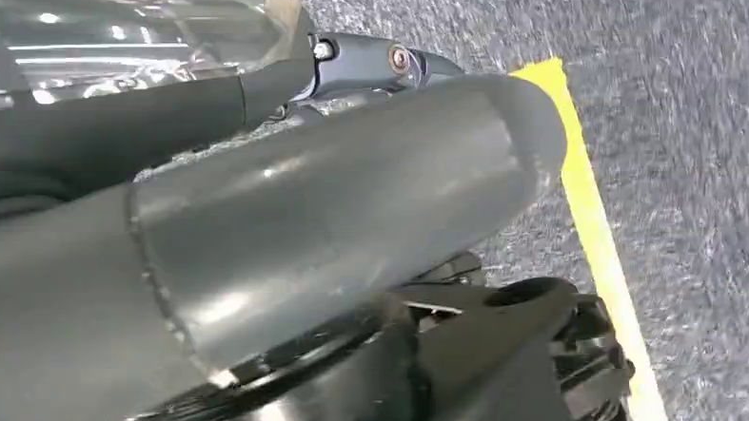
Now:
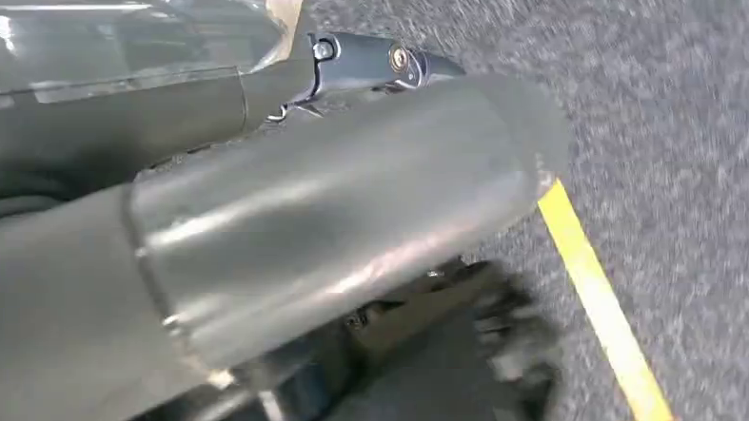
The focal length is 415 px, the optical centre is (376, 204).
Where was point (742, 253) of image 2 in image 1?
out of view
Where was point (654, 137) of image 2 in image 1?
[705, 160]
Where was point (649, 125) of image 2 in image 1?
[701, 148]
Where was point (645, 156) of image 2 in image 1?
[693, 179]
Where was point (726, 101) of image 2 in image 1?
out of view
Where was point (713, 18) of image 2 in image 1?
out of view
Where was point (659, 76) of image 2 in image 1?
[719, 97]
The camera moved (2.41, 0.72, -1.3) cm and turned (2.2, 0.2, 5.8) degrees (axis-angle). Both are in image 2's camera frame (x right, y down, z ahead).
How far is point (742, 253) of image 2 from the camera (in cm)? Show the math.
In image 1: out of view, so can't triangulate
Estimated depth ≈ 31.7 cm
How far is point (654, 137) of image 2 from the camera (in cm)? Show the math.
In image 1: (705, 160)
Lens distortion: small
Corrected for the turn = (705, 160) rotated by (-2.2, -0.2, -5.8) degrees = (696, 143)
Parallax in x = 696 − 654 = 42 px
Pixels from centre = 696 − 376 = 320 px
Depth = (focal length × move right − pixels from centre × move ahead) ÷ parallax = (415 × 2.41 − 320 × (-1.3)) ÷ 42 = (1000.15 − (-416)) ÷ 42 = 1416.15 ÷ 42 = 33.7 cm
